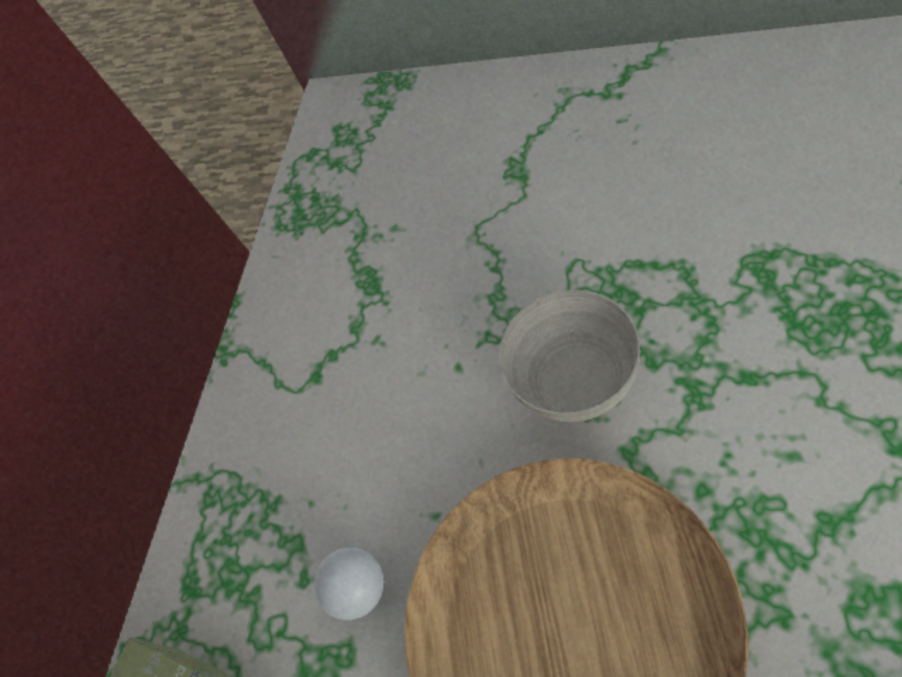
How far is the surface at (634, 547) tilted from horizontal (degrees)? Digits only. 0
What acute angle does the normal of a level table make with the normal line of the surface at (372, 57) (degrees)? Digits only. 90
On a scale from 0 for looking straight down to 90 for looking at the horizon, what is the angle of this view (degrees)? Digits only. 33
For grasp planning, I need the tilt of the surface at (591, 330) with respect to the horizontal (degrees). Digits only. 54
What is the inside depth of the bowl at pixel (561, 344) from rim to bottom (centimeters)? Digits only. 4.0
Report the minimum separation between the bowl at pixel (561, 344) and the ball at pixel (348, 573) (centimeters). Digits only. 12.5
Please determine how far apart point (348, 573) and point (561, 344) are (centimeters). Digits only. 19.4
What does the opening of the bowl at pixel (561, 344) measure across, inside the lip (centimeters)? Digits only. 8.1
